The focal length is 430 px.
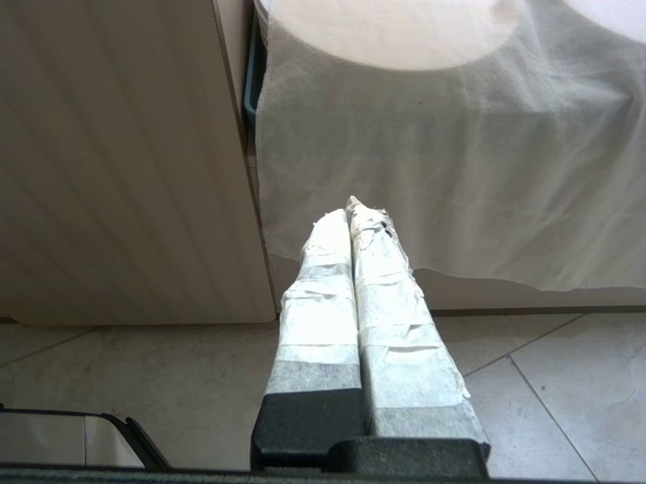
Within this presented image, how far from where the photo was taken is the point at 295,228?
0.47m

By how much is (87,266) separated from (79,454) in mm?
214

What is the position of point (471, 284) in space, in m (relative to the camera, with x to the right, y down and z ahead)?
(0.208, 0.061, 0.609)

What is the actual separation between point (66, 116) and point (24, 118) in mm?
33

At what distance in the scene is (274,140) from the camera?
0.37 metres

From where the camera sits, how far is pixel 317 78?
34.1 cm

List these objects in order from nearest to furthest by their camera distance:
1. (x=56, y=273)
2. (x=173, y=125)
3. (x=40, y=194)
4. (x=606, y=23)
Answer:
1. (x=173, y=125)
2. (x=606, y=23)
3. (x=40, y=194)
4. (x=56, y=273)

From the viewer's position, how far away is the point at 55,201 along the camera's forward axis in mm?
407

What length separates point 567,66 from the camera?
0.38m

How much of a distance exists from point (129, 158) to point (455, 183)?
0.29 meters

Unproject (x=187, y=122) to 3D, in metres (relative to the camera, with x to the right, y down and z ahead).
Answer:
(-0.105, -0.092, 0.330)

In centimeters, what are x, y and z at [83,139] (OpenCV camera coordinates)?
(-19.4, -8.3, 34.1)

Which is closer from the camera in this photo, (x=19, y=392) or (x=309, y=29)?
(x=309, y=29)

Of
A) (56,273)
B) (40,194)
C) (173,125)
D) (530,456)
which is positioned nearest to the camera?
(173,125)

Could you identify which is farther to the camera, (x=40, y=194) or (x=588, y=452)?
(x=588, y=452)

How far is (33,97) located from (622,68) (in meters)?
0.47

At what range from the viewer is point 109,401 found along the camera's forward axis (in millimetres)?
654

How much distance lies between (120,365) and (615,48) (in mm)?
751

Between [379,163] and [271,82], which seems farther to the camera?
[379,163]

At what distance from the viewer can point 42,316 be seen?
0.65 m

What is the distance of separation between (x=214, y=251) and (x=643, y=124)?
1.428 ft

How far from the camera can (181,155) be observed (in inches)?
14.19

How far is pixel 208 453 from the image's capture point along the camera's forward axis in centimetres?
61.6
